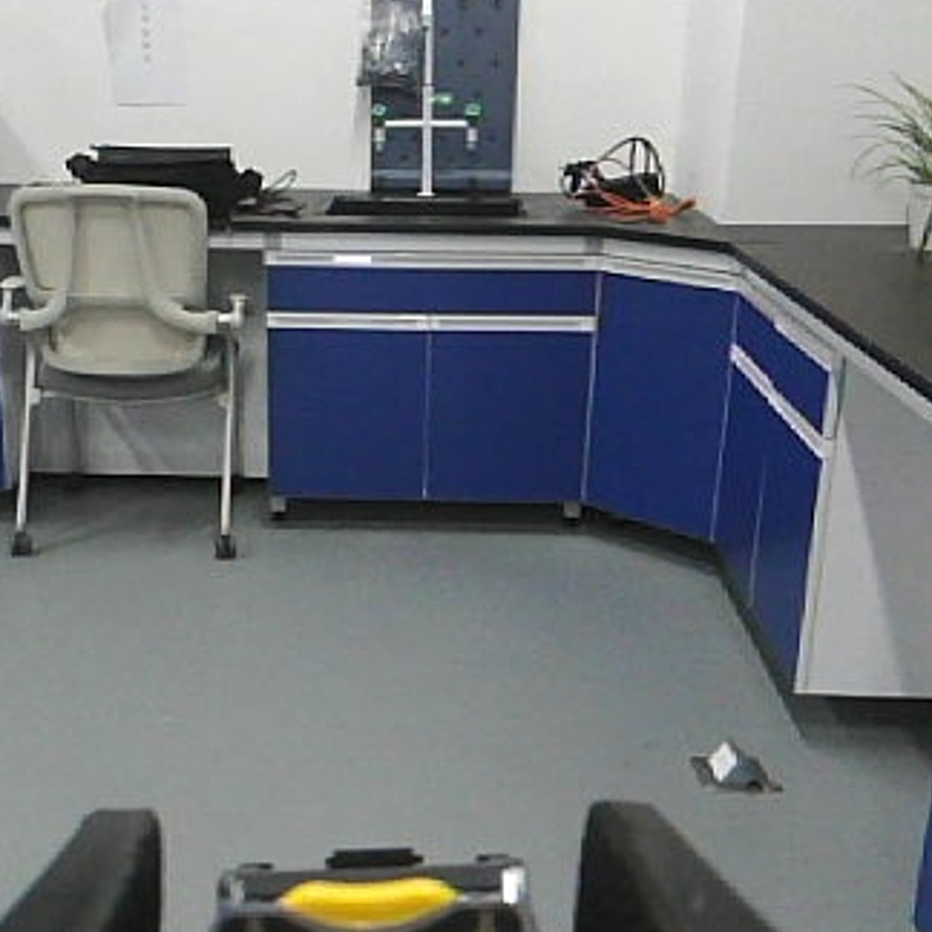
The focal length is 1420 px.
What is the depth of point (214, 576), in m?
3.23
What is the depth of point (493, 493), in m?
3.53
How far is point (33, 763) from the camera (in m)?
2.39
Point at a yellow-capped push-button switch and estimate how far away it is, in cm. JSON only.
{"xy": [407, 898], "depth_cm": 11.1}
